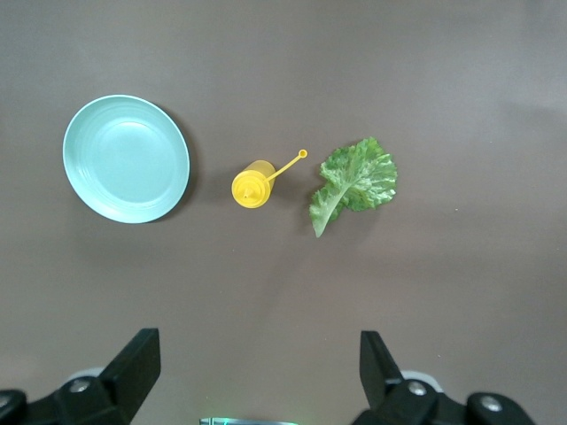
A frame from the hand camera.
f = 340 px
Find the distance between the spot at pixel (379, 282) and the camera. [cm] Roughly 60.3 cm from the viewpoint.
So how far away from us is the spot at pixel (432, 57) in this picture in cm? Approximately 51.2 cm.
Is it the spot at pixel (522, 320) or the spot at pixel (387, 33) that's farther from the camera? It would be the spot at pixel (522, 320).
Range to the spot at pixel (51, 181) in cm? Roughly 56.7 cm from the viewpoint.
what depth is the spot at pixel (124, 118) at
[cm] It's 53.2 cm away.
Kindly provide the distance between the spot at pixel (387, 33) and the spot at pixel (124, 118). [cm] My estimate is 42.1 cm.
